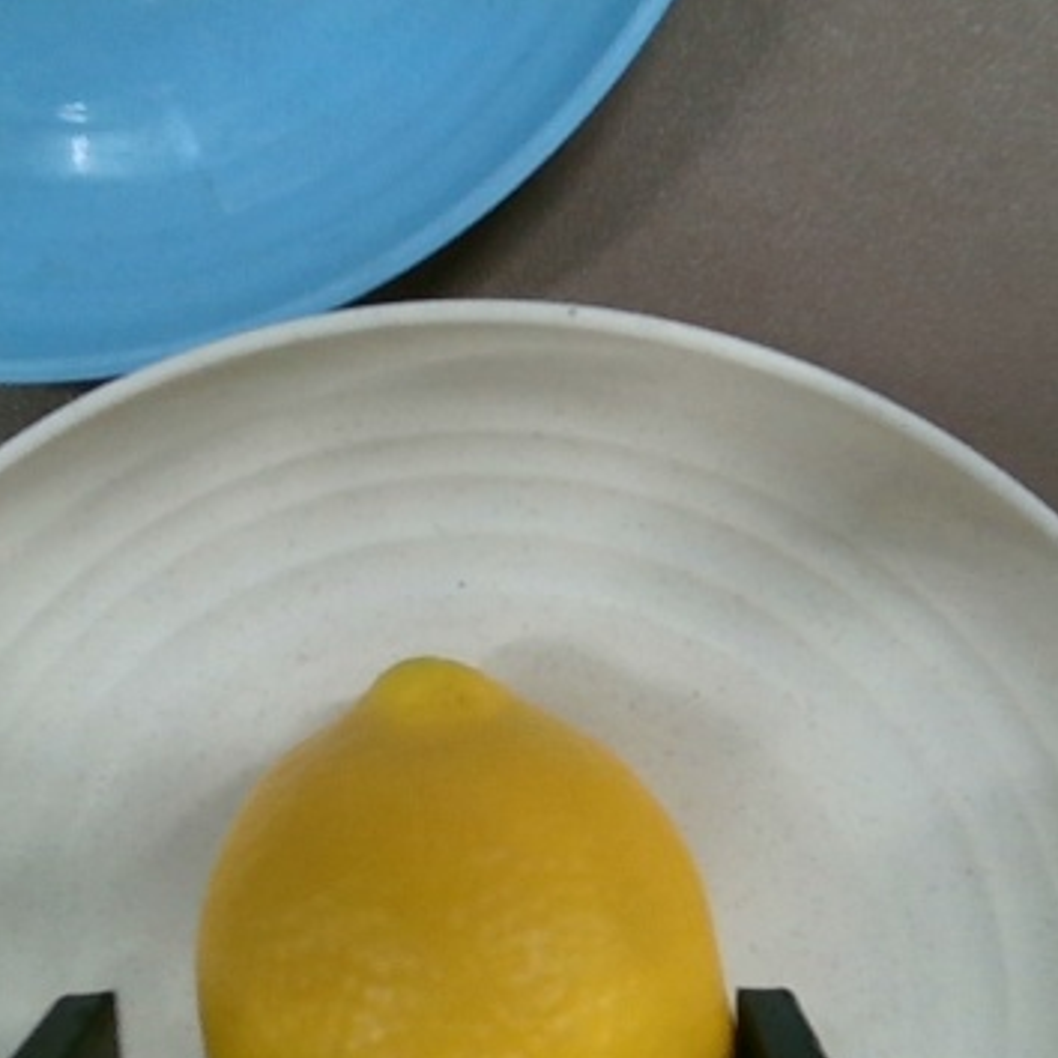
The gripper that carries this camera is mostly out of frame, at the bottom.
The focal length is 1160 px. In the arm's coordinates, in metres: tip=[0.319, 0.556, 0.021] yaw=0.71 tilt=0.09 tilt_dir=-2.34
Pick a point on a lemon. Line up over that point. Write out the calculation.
Lemon: at (461, 987)
Spot straight below the gripper: (427, 1020)
Offset right in the image ~ 0.010 m
Offset up in the image ~ 0.024 m
Image right, in the arm's axes = (cos(yaw), sin(yaw)) = (cos(0.71), sin(0.71)) = (0.758, 0.652)
Image up, in the arm's axes = (-sin(yaw), cos(yaw)) = (-0.652, 0.758)
Move = offset right * image right + offset up * image up = 0.010 * (0.758, 0.652) + 0.024 * (-0.652, 0.758) = (-0.008, 0.025) m
Goal = tip + move = (0.319, 0.556) + (-0.008, 0.025) = (0.311, 0.581) m
Length of the move = sqrt((-0.008)**2 + 0.025**2) = 0.026 m
Lined up before the move (within 0.02 m)? 0.026 >= 0.02, so no
